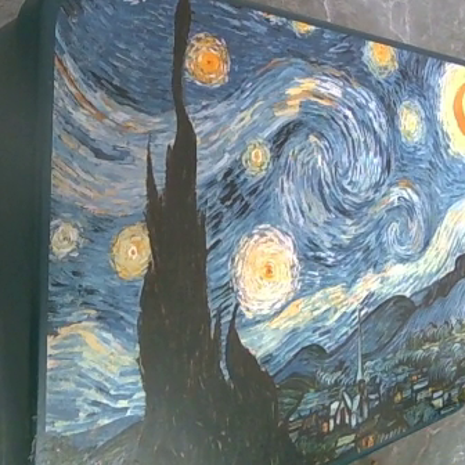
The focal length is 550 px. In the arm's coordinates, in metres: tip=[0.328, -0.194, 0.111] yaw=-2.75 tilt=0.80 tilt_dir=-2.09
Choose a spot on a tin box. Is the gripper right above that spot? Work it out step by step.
Tin box: pixel (266, 234)
Going straight down, the gripper lands at: (118, 334)
Gap right in the image ≈ 0.042 m
Gap up in the image ≈ 0.018 m
Image right, in the arm's axes = (cos(yaw), sin(yaw)) = (cos(-2.75), sin(-2.75)) = (-0.924, -0.382)
Image up, in the arm's axes = (-sin(yaw), cos(yaw)) = (0.382, -0.924)
Move = gap right × image right + gap up × image up = 0.042 × (-0.924, -0.382) + 0.018 × (0.382, -0.924) = (-0.032, -0.033) m
New position = tip + move = (0.328, -0.194) + (-0.032, -0.033) = (0.296, -0.227) m
Distance to move = √((-0.032)² + (-0.033)²) = 0.046 m
Lined up (within 0.02 m)? 0.046 ≥ 0.02, so no
